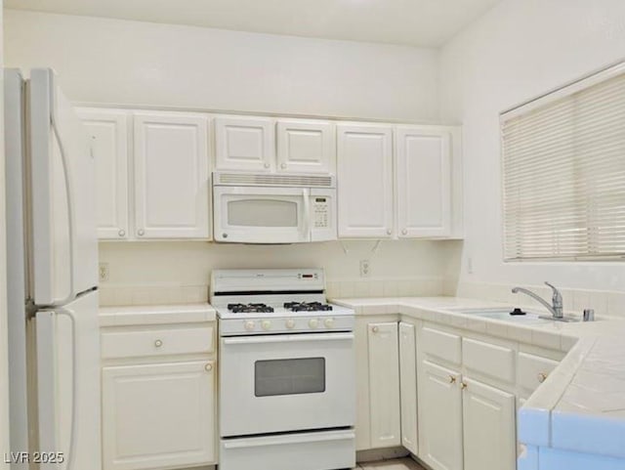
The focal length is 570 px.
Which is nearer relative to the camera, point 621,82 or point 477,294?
point 621,82

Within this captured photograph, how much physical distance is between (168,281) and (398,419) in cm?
161

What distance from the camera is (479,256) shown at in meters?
3.52

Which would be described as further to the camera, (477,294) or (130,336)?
(477,294)

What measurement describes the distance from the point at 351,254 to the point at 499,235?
993 millimetres

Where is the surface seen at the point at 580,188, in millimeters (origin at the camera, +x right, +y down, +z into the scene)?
(1281, -224, 2707)

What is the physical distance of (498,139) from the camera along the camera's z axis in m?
3.33

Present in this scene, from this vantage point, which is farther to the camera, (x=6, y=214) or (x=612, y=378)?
(x=6, y=214)

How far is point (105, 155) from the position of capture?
315 cm

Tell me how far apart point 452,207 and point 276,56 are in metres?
1.53

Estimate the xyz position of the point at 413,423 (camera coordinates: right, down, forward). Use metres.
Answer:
(0.56, 1.04, 3.12)

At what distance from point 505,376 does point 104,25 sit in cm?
301

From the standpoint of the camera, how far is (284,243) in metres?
3.51

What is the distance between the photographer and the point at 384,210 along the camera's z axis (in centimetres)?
359

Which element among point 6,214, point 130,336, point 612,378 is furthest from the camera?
point 130,336

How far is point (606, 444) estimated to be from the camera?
2.56 feet

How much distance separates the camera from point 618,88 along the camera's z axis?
2.47 m

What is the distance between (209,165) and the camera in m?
3.31

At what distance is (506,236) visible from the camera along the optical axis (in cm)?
327

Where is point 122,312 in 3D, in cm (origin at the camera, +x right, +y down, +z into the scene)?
(-100, 41, 298)

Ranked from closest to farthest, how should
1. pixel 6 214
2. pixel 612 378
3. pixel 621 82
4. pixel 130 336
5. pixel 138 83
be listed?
pixel 612 378 → pixel 6 214 → pixel 621 82 → pixel 130 336 → pixel 138 83

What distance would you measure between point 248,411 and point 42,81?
2114 millimetres

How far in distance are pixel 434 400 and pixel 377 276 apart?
45.8 inches
